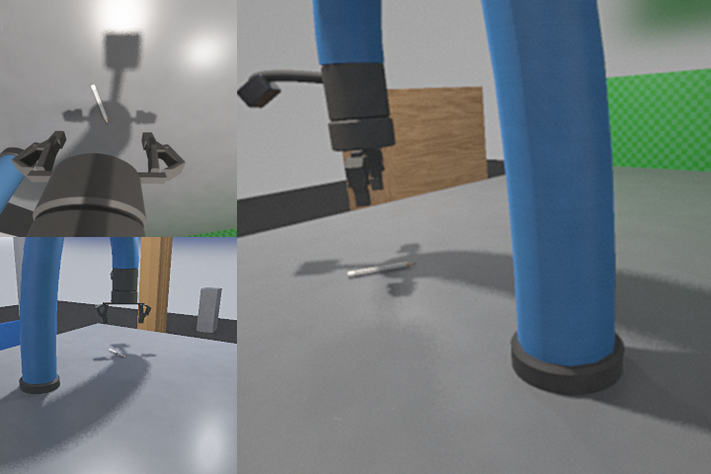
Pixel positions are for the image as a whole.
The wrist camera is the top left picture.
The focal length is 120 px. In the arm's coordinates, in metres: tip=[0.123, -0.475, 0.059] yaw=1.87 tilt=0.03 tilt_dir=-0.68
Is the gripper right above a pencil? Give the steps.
Pencil: at (99, 102)
Spot straight below the gripper: (109, 102)
Error right in the image: about -0.020 m
Error up in the image: about 0.004 m
Image right, in the arm's axes = (cos(yaw), sin(yaw)) = (cos(1.87), sin(1.87)) = (-0.295, 0.956)
Image up, in the arm's axes = (-sin(yaw), cos(yaw)) = (-0.956, -0.295)
Move = error right * image right + error up * image up = -0.020 * (-0.295, 0.956) + 0.004 * (-0.956, -0.295) = (0.002, -0.020) m
Target = tip + move = (0.123, -0.475) + (0.002, -0.020) = (0.125, -0.495) m
Distance to move = sqrt(0.002^2 + (-0.020)^2) = 0.02010 m
Lined up (within 0.02 m)? 0.02010 >= 0.02, so no
